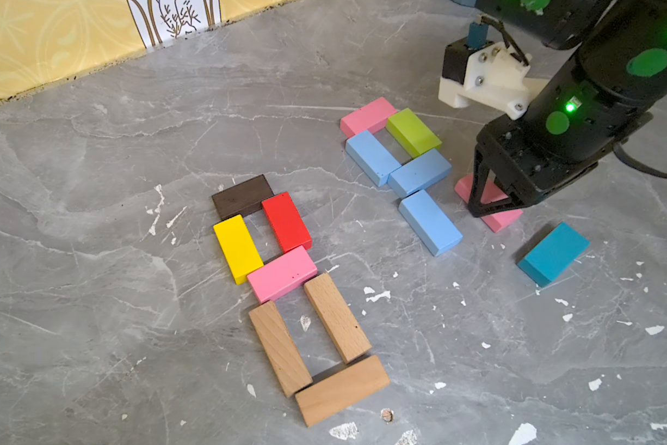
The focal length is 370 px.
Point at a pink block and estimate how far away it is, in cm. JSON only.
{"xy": [365, 114], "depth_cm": 41.6}
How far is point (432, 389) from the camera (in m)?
0.300
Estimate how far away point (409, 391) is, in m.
0.300
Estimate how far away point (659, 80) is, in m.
0.210
